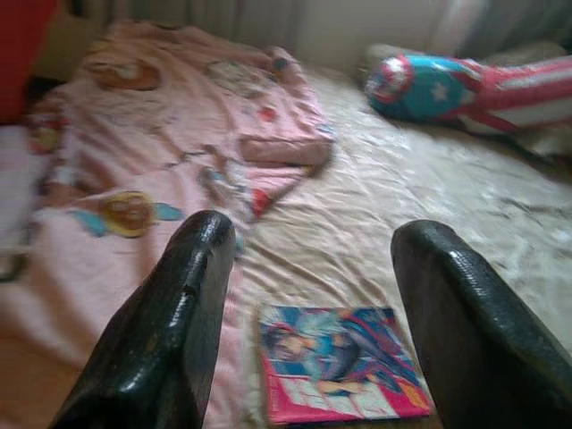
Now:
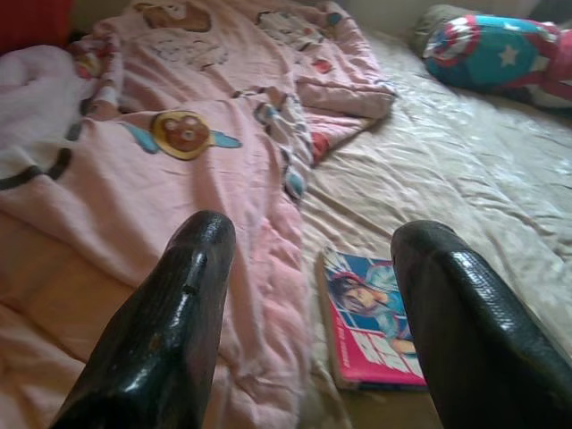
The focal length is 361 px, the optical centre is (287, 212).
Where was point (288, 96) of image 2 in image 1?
[228, 159]
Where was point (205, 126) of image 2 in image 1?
[148, 204]
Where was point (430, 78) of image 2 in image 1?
[373, 113]
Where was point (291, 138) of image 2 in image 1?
[231, 201]
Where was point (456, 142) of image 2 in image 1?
[392, 178]
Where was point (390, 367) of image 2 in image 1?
[313, 407]
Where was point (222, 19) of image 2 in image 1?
[172, 73]
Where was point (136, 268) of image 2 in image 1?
[84, 352]
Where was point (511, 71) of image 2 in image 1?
[443, 104]
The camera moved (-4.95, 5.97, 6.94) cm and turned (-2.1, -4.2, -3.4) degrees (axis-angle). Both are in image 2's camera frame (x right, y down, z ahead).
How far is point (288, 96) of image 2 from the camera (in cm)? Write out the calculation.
Same point in image 1: (228, 159)
Lens distortion: small
With the camera's turn undone = (228, 159) rotated by (2.1, 4.2, 3.4) degrees = (258, 143)
Shift in y = 143 - 96 = 47 px
Pixels from centre = 143 - 212 = -69 px
Depth = (focal length × move down - pixels from centre × move ahead) / shift = (361 × 5.97 - (-69) × 6.94) / 47 = (2155.17 - (-478.86)) / 47 = 2634.03 / 47 = 56.0 cm
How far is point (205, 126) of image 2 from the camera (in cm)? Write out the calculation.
Same point in image 1: (148, 204)
Lens distortion: small
With the camera's turn undone = (148, 204) rotated by (2.1, 4.2, 3.4) degrees = (178, 184)
Shift in y = 184 - 126 = 58 px
Pixels from centre = 184 - 212 = -28 px
Depth = (focal length × move down - pixels from centre × move ahead) / shift = (361 × 5.97 - (-28) × 6.94) / 58 = (2155.17 - (-194.32)) / 58 = 2349.49 / 58 = 40.5 cm
